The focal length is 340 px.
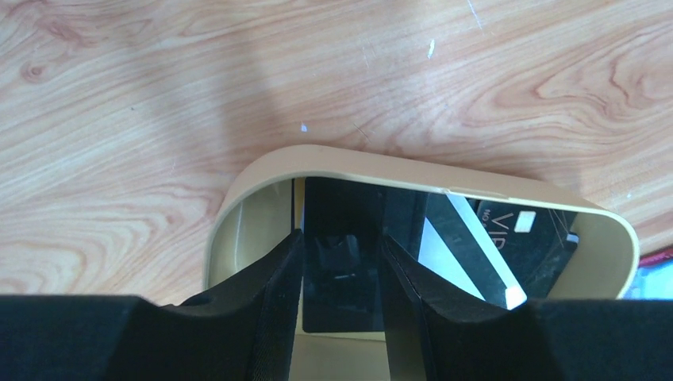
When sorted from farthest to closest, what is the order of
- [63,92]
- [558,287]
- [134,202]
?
[558,287] > [134,202] > [63,92]

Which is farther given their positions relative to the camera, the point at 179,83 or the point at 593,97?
the point at 593,97

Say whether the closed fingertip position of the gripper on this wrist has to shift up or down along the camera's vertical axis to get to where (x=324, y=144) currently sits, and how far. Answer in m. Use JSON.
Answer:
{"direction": "up", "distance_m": 0.041}

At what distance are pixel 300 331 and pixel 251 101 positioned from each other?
0.112 m

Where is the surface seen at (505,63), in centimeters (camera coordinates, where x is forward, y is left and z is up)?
(15.4, -7.4, 5.9)

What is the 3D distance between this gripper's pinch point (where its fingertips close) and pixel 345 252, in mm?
8

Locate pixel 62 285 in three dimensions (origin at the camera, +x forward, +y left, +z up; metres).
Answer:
(0.161, 0.134, -0.044)

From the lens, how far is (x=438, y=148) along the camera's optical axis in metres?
0.165

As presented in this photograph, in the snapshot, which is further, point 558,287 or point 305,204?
point 558,287

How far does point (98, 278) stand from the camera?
163 mm

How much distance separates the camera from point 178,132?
0.470ft

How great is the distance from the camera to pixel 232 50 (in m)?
0.135

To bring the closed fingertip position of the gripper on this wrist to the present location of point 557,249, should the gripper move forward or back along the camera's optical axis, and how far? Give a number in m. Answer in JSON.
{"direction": "forward", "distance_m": 0.020}

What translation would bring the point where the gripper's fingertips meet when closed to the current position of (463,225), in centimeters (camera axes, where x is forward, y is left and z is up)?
(0.8, -5.7, 0.4)

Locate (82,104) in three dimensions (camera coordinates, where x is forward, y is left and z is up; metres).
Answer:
(0.133, 0.103, 0.035)

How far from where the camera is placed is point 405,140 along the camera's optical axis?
161mm

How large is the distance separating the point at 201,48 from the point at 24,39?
0.061 meters

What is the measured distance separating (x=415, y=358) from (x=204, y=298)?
4.7 cm

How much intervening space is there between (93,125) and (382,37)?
123mm

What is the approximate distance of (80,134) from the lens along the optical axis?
0.137m

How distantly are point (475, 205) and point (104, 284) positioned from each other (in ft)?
0.594

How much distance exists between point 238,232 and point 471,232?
4.28 inches

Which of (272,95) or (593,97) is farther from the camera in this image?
(593,97)

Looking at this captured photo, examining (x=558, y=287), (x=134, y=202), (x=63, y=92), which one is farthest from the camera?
(x=558, y=287)

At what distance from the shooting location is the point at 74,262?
158 mm

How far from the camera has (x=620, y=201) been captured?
0.644 ft

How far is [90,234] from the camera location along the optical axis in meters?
0.154
